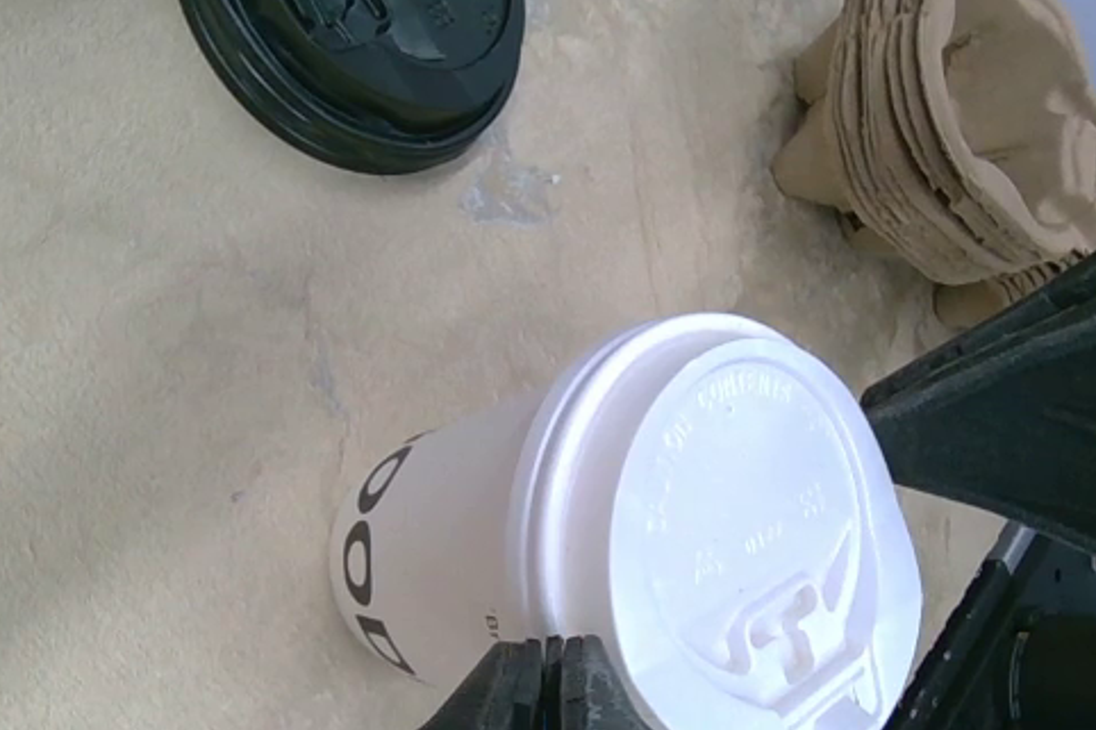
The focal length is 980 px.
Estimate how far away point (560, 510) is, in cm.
15.1
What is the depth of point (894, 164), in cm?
30.0
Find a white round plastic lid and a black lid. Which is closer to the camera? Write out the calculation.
White round plastic lid: pixel (762, 540), depth ≈ 16.8 cm
Black lid: pixel (360, 30), depth ≈ 23.0 cm
Compare the depths: 16.8 < 23.0
Answer: white round plastic lid
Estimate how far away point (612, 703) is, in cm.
11.2
